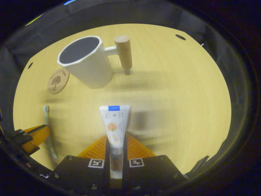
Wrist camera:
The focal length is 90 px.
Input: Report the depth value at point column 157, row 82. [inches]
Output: Approximately 8 in
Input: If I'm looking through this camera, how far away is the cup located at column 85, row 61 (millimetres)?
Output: Approximately 95 mm
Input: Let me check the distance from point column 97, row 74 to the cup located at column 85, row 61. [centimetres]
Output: Approximately 4 cm
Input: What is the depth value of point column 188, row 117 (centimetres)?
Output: Approximately 17 cm
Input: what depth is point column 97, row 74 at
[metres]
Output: Approximately 0.14 m
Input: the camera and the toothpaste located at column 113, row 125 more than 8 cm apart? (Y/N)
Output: Y
